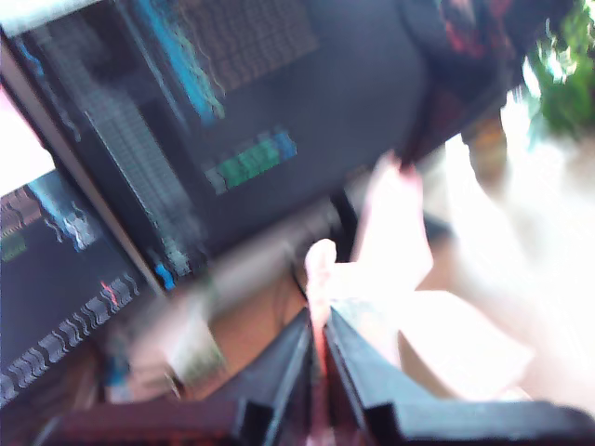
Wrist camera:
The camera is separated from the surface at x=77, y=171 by 413mm.
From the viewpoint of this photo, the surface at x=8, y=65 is 376mm away.
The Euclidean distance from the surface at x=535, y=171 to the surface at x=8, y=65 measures 678mm.
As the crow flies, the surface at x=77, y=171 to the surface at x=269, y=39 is 238mm.
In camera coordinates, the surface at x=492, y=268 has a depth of 491mm.
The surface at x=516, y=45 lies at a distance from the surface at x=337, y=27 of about 259mm.
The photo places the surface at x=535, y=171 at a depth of 646mm.
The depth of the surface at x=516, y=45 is 256mm.
